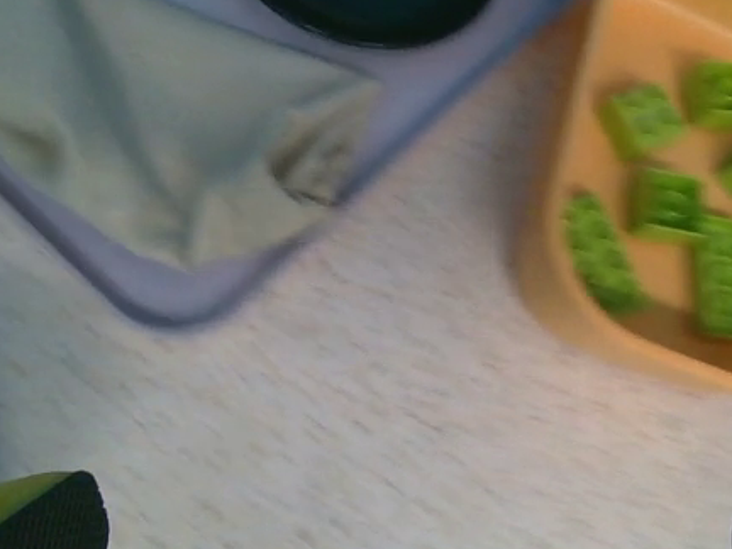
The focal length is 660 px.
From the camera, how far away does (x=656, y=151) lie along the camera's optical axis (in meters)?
0.350

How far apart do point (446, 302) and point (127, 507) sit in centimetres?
15.9

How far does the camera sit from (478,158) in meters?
0.333

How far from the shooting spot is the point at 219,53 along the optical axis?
0.299 metres

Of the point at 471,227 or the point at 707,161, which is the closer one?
the point at 471,227

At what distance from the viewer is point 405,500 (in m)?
0.283

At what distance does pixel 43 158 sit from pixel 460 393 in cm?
19.6

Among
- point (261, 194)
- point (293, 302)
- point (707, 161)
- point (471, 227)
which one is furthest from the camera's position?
point (707, 161)

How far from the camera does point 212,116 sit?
0.952 feet

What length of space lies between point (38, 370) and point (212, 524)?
9.2cm

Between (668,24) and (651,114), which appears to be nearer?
(651,114)

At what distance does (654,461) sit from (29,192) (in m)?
0.304

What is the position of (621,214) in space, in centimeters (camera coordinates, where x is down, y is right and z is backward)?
(-3.1, 13.3, -33.5)

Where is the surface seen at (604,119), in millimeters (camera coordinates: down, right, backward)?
(-83, 127, -344)

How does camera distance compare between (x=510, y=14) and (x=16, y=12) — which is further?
(x=510, y=14)

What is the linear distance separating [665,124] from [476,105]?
0.322 ft

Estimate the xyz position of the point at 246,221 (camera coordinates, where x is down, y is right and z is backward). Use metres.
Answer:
(-0.021, -0.046, -0.262)

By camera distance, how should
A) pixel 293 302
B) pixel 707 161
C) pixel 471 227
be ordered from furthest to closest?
pixel 707 161 → pixel 471 227 → pixel 293 302

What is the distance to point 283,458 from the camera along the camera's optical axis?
278 millimetres

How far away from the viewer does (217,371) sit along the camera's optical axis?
282 mm

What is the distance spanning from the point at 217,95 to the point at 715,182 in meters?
0.267

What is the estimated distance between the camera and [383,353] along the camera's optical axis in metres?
0.297

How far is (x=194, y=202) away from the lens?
26.3cm
